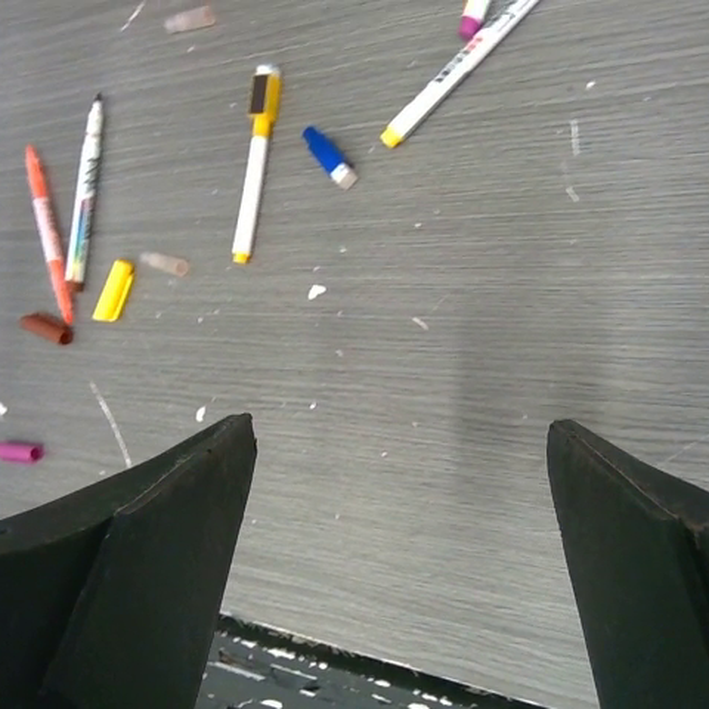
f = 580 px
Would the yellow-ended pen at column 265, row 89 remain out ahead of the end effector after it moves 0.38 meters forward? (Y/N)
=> N
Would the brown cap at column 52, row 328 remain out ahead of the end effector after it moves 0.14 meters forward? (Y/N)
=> Y
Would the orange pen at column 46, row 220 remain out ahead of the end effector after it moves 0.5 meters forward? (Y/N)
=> N
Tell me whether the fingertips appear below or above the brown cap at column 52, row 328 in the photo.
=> Below
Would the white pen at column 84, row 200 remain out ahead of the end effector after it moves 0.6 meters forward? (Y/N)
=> N
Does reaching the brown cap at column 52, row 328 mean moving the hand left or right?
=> Left
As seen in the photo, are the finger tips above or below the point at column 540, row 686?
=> Above
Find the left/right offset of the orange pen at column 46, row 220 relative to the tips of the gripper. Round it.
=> Left: 10 inches
